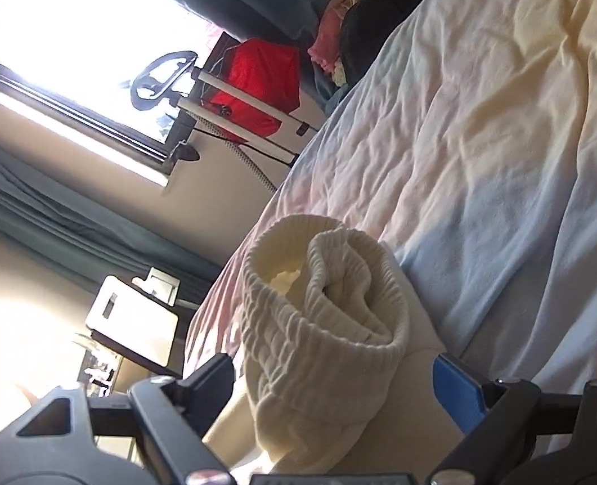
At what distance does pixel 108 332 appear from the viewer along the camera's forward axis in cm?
138.6

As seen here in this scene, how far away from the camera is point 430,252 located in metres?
0.300

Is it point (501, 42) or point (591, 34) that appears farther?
point (501, 42)

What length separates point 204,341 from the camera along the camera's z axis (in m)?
0.714

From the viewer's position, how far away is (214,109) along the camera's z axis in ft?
3.910

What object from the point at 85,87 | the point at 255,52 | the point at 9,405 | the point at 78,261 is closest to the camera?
the point at 255,52

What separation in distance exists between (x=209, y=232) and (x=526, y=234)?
189.6 cm

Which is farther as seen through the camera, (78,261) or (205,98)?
(78,261)

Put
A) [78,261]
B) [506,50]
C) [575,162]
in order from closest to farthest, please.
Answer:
[575,162] < [506,50] < [78,261]

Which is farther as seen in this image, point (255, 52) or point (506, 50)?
point (255, 52)

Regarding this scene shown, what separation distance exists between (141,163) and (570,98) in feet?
6.418

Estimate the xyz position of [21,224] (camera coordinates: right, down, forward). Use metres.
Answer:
(-1.446, -0.112, 1.837)

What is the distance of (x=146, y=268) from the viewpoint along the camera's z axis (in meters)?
2.005

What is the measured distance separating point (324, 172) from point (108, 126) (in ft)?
5.413

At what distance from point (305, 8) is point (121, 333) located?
1.353 m

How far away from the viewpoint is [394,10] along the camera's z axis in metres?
0.908

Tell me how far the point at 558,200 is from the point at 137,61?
1.894m

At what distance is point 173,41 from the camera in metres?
1.629

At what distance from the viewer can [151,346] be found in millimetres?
1486

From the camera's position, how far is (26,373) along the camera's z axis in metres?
1.543

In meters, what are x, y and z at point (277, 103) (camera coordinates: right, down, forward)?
(-0.075, -0.458, 1.333)

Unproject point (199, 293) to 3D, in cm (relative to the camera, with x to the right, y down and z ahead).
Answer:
(-49.9, 25.1, 206.2)

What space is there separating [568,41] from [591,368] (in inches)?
10.30
